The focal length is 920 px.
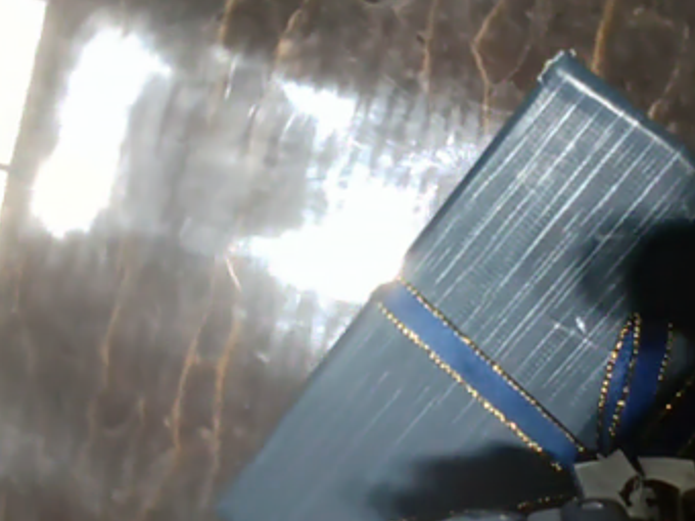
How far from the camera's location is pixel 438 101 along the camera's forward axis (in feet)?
1.208

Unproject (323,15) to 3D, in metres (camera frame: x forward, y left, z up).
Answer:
(0.374, 0.009, 0.097)

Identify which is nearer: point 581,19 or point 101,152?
point 581,19

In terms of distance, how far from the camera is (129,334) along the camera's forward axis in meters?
0.384

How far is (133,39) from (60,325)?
117 millimetres

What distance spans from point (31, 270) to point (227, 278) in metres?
0.077

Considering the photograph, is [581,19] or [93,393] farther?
[93,393]

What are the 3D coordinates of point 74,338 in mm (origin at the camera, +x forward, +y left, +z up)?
(387, 107, -31)

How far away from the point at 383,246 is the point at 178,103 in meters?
0.098

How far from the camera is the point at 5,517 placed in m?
0.391

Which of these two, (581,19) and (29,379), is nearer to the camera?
(581,19)

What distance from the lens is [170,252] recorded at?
0.382 metres

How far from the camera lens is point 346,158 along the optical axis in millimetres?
373

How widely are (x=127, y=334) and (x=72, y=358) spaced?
24 mm

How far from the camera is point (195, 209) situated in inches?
14.98

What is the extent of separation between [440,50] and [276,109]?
6.9 cm

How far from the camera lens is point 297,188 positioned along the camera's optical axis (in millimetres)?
375

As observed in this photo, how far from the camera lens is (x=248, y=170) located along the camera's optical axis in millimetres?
378

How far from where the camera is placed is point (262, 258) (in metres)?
0.377

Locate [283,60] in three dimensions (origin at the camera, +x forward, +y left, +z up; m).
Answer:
(0.376, 0.025, 0.079)

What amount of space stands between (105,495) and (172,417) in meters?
0.041
